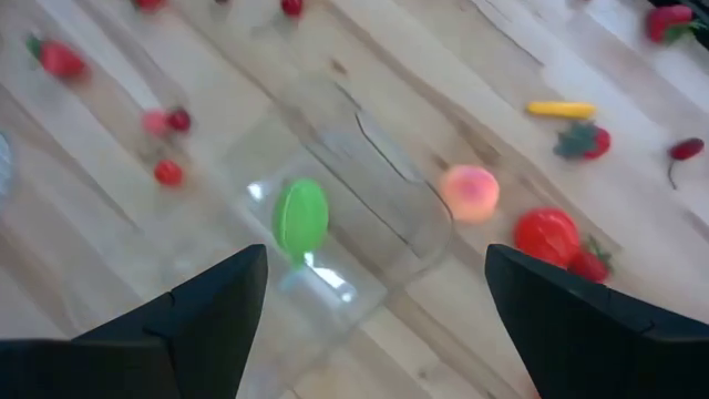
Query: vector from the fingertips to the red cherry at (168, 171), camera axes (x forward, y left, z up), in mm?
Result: [240, 188, 45]
